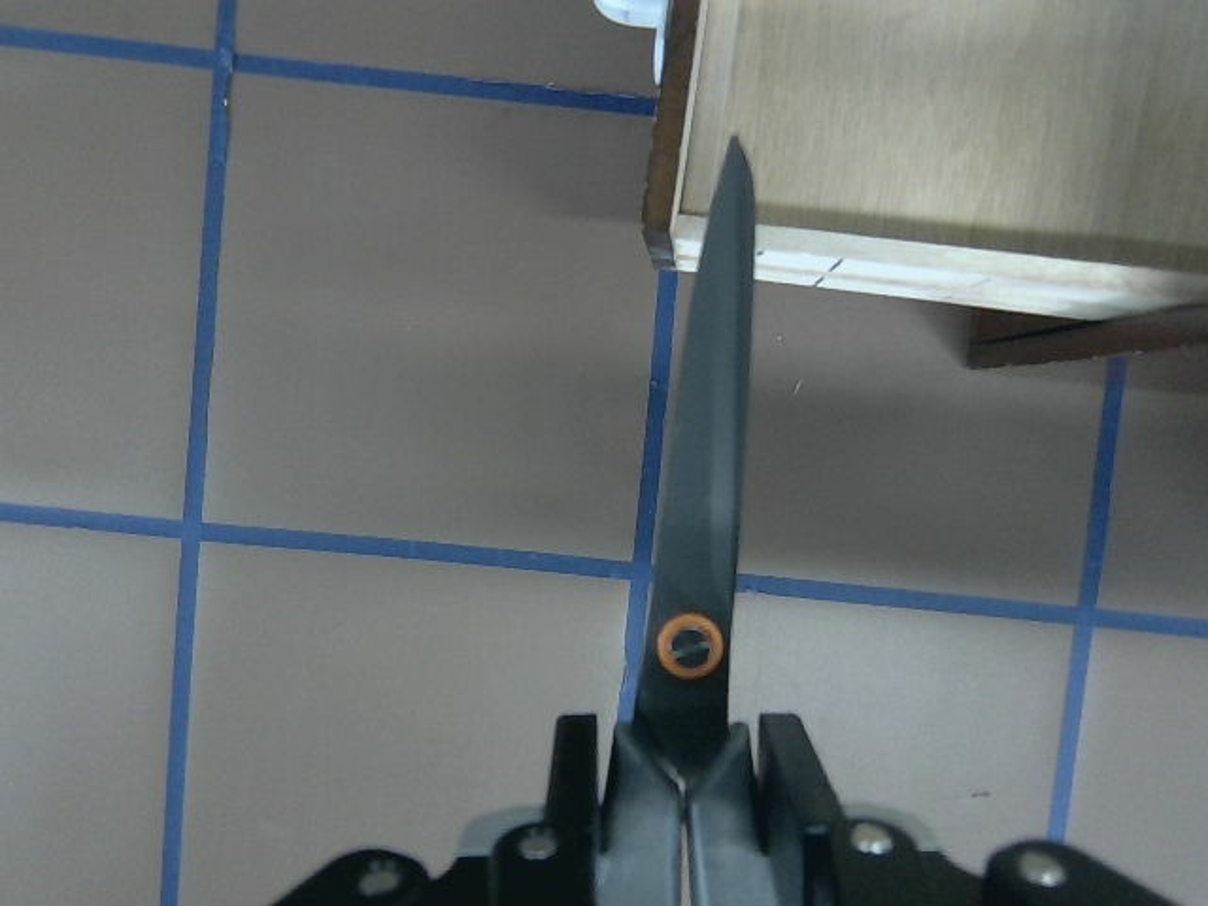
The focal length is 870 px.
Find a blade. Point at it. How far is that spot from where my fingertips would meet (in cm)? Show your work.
Where the fingertips would meet: pixel (676, 769), depth ≈ 16.0 cm
Blade: pixel (682, 712), depth ≈ 14.0 cm
Ahead = object depth - fingertip depth = 14.0 - 16.0 = -2.0 cm
Right of the fingertips ≈ -0.1 cm
Down from the fingertips ≈ -1.7 cm
Distance = √(ahead² + right² + down²) = √((-2.0)² + (-0.1)² + (-1.7)²) = 2.6 cm
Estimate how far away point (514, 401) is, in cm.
46.2
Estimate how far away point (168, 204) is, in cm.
45.6
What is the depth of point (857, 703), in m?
0.471
